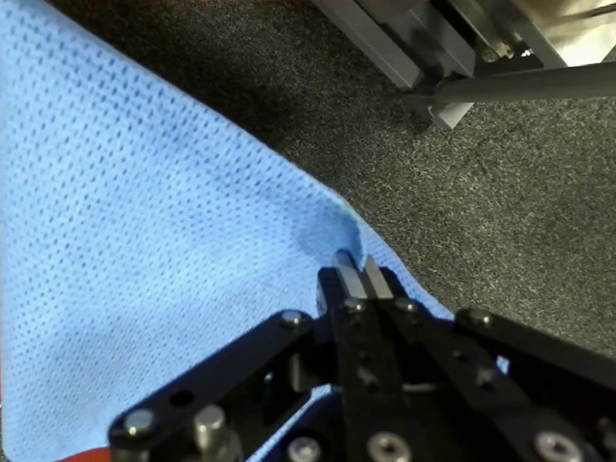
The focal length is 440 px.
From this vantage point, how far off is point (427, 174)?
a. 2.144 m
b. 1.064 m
b
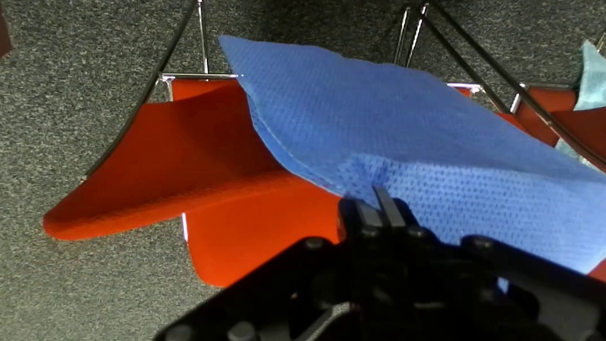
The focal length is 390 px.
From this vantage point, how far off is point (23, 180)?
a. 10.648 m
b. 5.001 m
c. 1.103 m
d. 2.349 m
c
